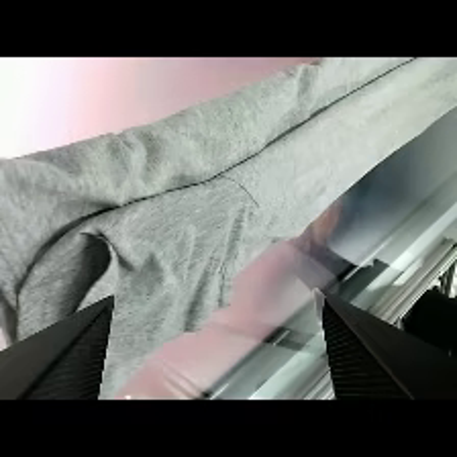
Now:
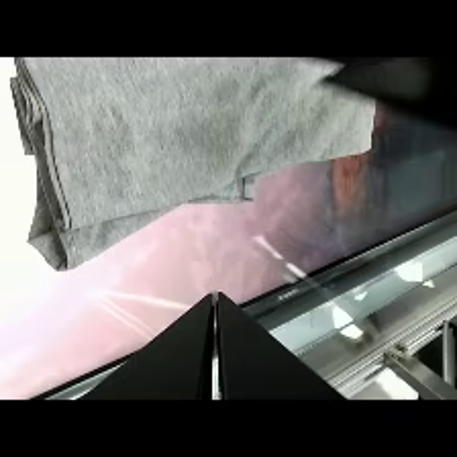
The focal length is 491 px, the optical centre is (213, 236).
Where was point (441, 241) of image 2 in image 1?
[401, 252]
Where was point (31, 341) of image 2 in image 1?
out of view
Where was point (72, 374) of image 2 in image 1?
out of view
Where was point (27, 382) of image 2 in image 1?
out of view
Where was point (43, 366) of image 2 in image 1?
out of view
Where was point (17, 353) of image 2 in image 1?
out of view
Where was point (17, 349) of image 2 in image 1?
out of view
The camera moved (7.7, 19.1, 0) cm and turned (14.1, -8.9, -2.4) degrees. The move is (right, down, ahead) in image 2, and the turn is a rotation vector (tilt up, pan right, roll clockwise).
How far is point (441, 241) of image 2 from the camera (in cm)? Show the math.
Match in image 1: (401, 252)
Lens distortion: small
Without the rotation = (401, 252) rotated by (-14.1, 8.9, 2.4) degrees = (502, 394)
Shift in y = 394 - 241 = 153 px
Pixels from centre = 394 - 236 = 158 px
Depth = (focal length * move down - pixels from centre * move ahead) / shift = (491 * 19.1 - 158 * 0) / 153 = (9378.1 - 0) / 153 = 9378.1 / 153 = 61.3 cm
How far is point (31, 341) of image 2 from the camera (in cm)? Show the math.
Match in image 1: out of view, so can't triangulate
Estimated depth ≈ 33.8 cm
